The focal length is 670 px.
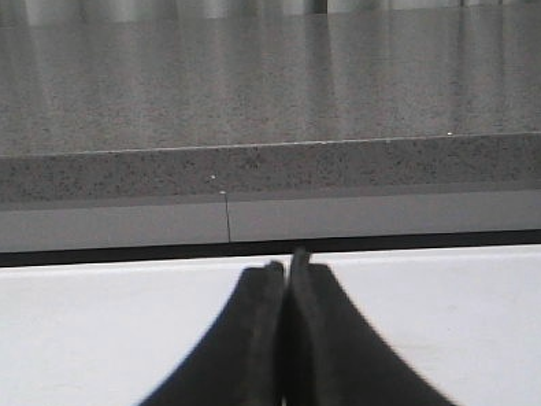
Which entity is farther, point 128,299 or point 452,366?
point 128,299

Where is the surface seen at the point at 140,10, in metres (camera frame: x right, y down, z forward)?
(-0.212, -0.314, 1.083)

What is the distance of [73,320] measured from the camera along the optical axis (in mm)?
480

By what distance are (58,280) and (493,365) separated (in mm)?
323

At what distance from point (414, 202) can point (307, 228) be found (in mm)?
87

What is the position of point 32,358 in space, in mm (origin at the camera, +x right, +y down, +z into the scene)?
(-152, 98, 442)

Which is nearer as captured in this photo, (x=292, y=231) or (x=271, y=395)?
(x=271, y=395)

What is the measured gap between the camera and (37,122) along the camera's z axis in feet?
1.943

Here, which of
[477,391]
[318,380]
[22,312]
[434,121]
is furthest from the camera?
[434,121]

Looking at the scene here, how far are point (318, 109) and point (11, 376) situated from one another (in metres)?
0.315

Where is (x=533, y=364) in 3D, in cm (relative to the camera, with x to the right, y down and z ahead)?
(15.7, 9.5, 40.7)

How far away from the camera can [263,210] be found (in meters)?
0.535

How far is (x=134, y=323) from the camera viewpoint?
47.2 cm

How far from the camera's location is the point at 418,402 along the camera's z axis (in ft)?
0.251

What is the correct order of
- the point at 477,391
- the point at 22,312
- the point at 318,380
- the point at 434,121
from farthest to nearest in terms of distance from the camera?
the point at 434,121 → the point at 22,312 → the point at 477,391 → the point at 318,380

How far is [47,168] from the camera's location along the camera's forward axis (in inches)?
20.30

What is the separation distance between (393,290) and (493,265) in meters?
0.084

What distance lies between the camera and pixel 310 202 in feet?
1.738

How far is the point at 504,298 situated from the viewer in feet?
1.547

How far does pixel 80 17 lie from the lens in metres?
1.112

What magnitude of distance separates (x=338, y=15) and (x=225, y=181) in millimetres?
616

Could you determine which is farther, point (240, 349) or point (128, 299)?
point (128, 299)

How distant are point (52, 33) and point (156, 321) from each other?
702 mm
